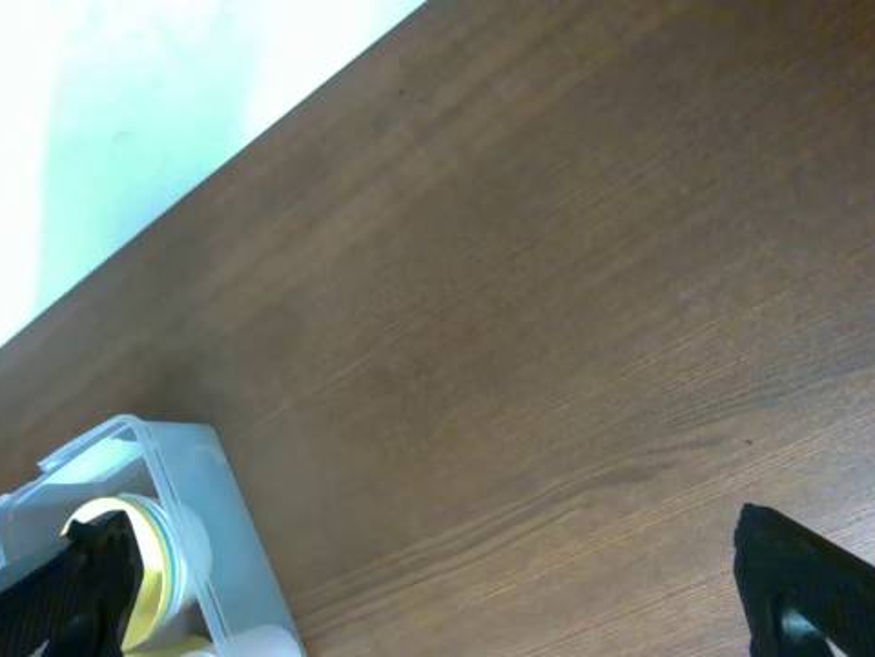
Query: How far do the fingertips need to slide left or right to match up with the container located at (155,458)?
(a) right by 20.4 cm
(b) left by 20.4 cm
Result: b
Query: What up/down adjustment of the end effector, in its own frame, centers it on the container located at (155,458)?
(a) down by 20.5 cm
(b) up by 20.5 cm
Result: a
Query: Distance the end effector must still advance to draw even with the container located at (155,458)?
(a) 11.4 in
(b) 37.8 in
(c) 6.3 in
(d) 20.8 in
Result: a
